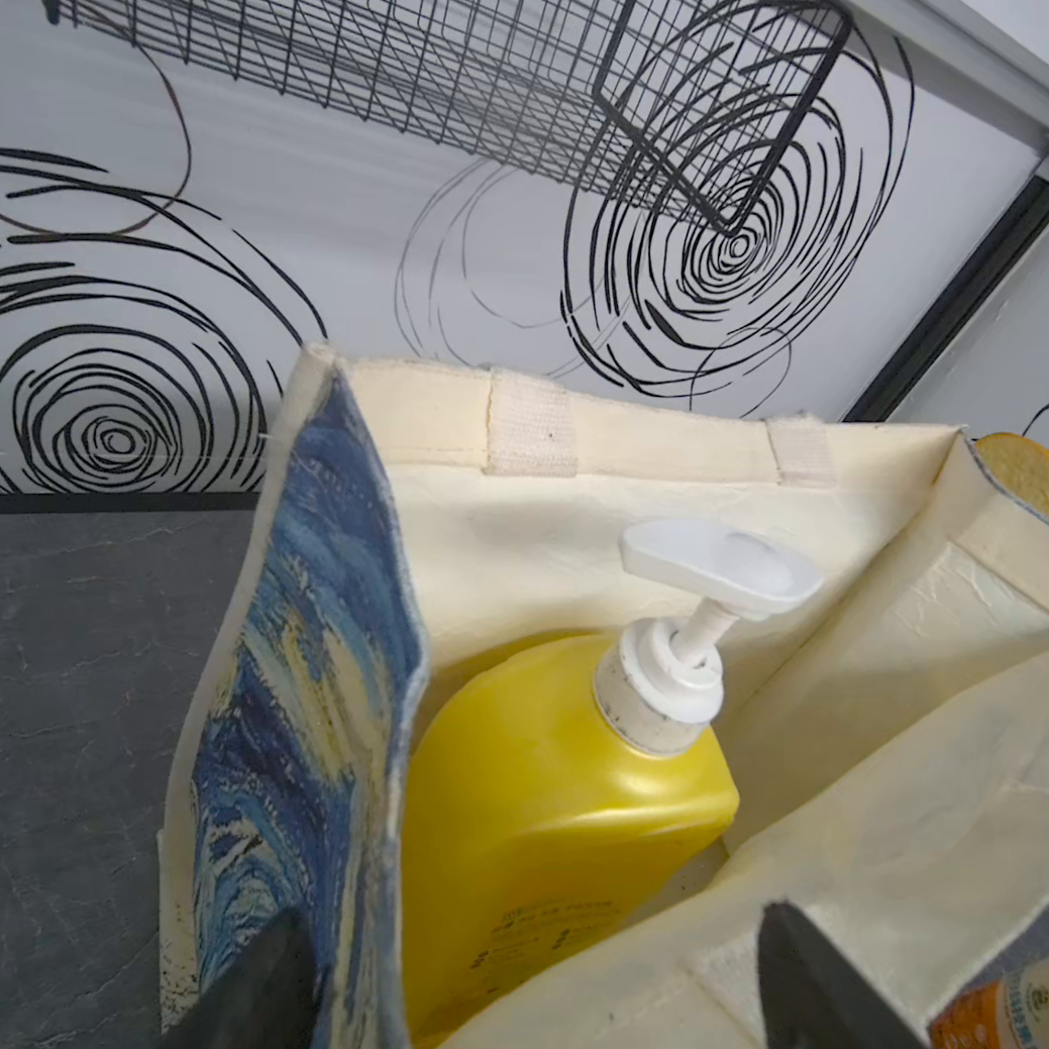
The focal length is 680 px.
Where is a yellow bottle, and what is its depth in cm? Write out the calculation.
Pixel: (570, 790)
Edge pixels: (483, 672), (674, 872)
Apparent size = sqrt((674 - 483)^2 + (872 - 672)^2) = 277 px
Actual size ≈ 8.7 cm
Distance from the camera = focal length * actual size / apparent size = 680 * 8.7 / 277 = 21.4 cm
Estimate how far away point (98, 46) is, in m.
0.332
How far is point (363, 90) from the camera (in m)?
0.384
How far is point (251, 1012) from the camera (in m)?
0.074
